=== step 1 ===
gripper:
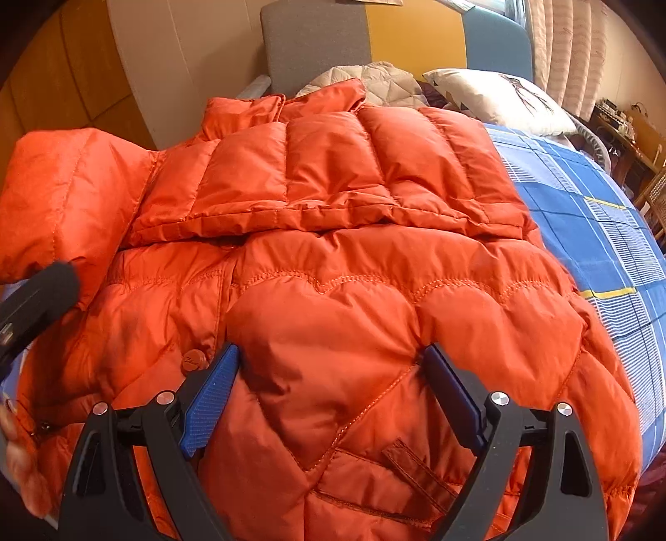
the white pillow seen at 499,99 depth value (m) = 0.466
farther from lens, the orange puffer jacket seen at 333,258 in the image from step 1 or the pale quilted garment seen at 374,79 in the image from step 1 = pale quilted garment
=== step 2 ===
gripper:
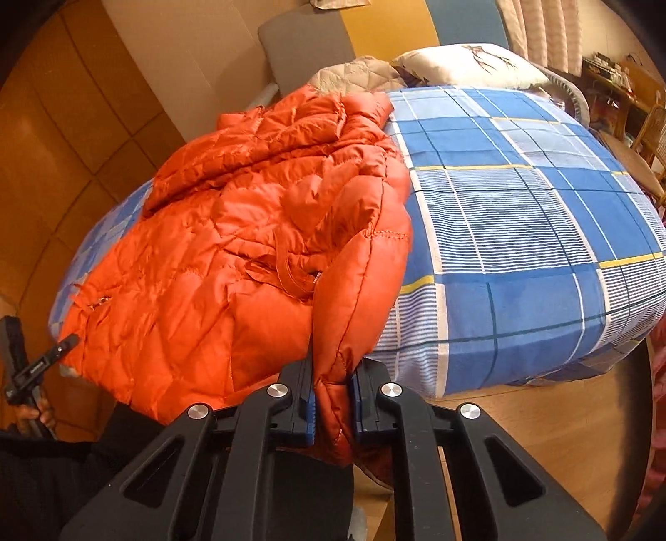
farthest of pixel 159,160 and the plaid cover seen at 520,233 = pixel 159,160
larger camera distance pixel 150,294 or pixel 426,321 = pixel 150,294
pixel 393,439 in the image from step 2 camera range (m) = 0.066
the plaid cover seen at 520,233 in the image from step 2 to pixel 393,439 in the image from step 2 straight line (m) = 0.222
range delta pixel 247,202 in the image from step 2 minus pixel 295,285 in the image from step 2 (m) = 0.065
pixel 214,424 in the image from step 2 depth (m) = 0.064
